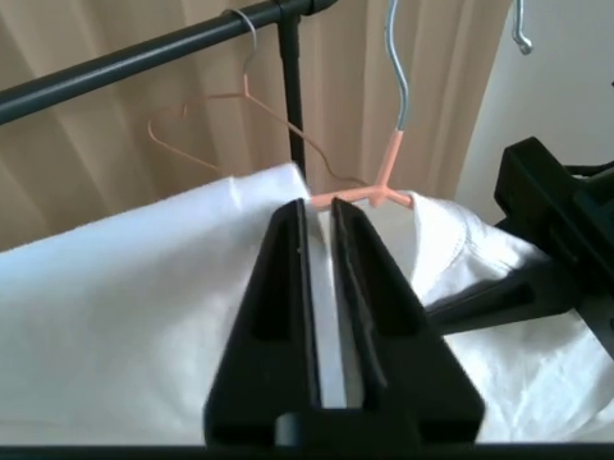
I want to know how far pixel (409, 143) is from the camera. Report lengths in millimetres.
=> Approx. 924 millimetres.
I want to know how far pixel (413, 148) is from the camera. Report lengths in millimetres.
=> Approx. 936 millimetres.
I want to know how far pixel (536, 102) is from the camera. Report lengths in millimetres.
=> Approx. 946 millimetres.
I want to know how far pixel (422, 64) is from the camera. Report lengths in millimetres.
=> Approx. 778 millimetres.
I want to know how far pixel (331, 139) is from the camera. Report lengths in millimetres.
=> Approx. 758 millimetres.
I want to know how far pixel (454, 40) is from the camera. Report lengths in millimetres.
=> Approx. 804 millimetres.
